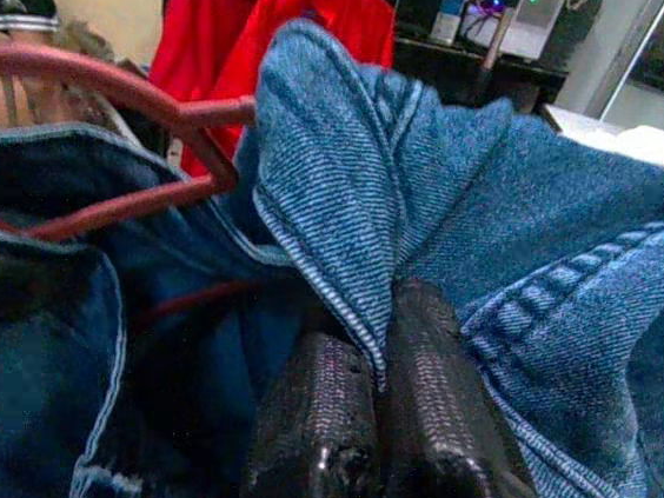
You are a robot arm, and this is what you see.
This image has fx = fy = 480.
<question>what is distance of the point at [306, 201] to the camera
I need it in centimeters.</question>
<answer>7.8 cm</answer>
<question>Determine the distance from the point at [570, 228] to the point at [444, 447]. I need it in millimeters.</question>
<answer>71 mm</answer>
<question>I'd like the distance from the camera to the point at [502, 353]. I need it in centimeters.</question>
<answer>9.5 cm</answer>
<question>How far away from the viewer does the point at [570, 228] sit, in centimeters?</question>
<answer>10.8 cm</answer>
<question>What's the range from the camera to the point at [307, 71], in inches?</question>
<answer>3.4 in</answer>
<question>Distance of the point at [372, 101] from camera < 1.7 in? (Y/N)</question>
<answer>N</answer>
